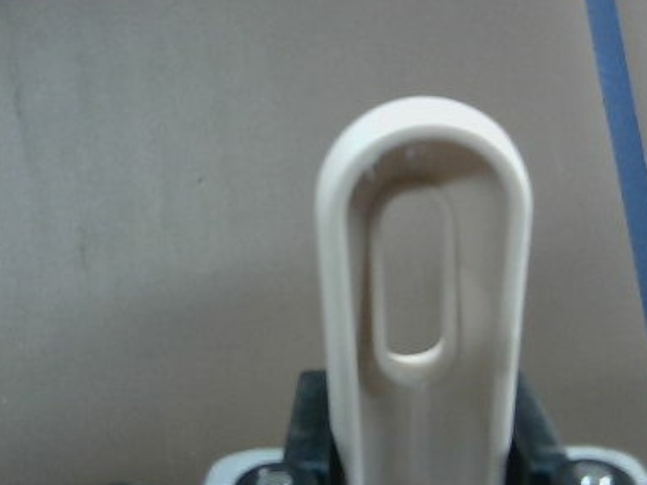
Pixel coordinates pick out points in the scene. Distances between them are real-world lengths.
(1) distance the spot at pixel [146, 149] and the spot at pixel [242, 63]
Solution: I get 41 millimetres.
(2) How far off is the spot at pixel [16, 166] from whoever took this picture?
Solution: Its depth is about 250 millimetres.
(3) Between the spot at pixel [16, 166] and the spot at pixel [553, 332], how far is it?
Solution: It comes to 177 millimetres.
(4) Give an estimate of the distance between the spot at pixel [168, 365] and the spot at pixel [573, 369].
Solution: Around 127 millimetres, point to point.
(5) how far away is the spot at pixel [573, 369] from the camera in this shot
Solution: The spot at pixel [573, 369] sits about 249 millimetres away.
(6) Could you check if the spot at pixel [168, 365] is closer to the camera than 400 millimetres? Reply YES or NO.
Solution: YES
